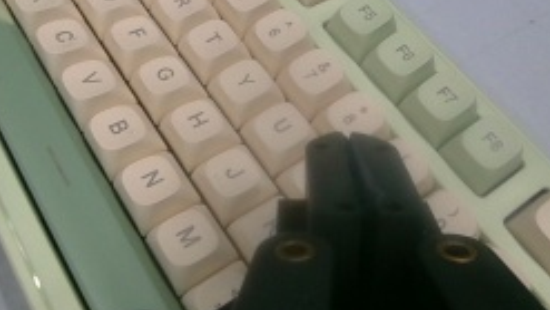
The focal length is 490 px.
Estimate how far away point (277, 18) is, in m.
0.154
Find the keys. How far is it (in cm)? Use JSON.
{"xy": [281, 132], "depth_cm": 13.7}
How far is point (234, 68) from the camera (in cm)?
14.6
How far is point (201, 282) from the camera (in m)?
0.115
